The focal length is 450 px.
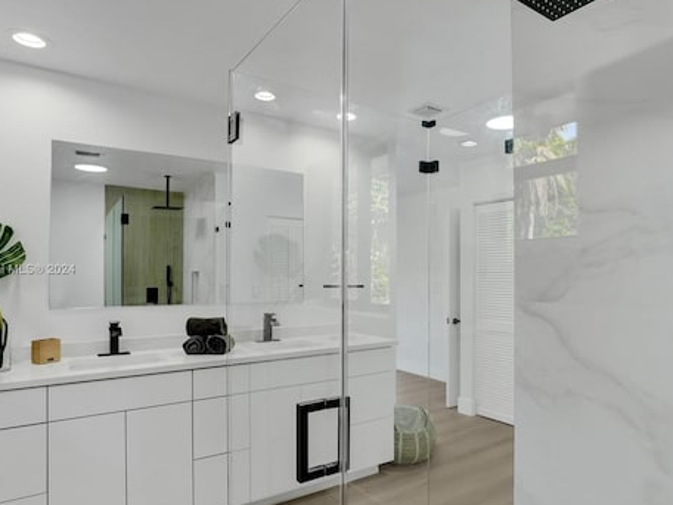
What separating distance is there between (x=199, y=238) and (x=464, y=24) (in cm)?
198

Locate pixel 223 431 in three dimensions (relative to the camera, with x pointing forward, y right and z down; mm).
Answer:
(2305, -580, 929)

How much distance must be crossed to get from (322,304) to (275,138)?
689 millimetres

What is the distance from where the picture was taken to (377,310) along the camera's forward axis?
4.63ft

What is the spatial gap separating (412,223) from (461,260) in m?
0.20

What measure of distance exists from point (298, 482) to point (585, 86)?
1491 mm

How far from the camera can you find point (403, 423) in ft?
4.59

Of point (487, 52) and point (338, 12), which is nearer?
point (487, 52)

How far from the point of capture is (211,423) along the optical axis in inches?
90.1

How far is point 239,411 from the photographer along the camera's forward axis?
1.97 m

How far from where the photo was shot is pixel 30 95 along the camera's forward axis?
2443mm

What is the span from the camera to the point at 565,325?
1.11 metres

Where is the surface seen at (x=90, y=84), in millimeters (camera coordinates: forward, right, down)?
(2595, -1359, -926)

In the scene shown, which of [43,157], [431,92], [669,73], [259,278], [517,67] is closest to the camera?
[669,73]

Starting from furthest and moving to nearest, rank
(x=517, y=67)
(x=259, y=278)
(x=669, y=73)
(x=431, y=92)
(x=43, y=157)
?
(x=43, y=157) → (x=259, y=278) → (x=431, y=92) → (x=517, y=67) → (x=669, y=73)

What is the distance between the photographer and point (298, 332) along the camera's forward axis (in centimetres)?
163

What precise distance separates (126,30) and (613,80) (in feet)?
6.37

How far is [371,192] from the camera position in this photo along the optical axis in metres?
1.45

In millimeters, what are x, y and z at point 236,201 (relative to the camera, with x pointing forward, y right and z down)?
(2096, -455, -232)

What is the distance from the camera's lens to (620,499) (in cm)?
99

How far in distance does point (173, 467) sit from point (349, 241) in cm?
153

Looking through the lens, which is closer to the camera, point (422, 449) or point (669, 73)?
point (669, 73)

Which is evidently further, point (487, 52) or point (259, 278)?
point (259, 278)
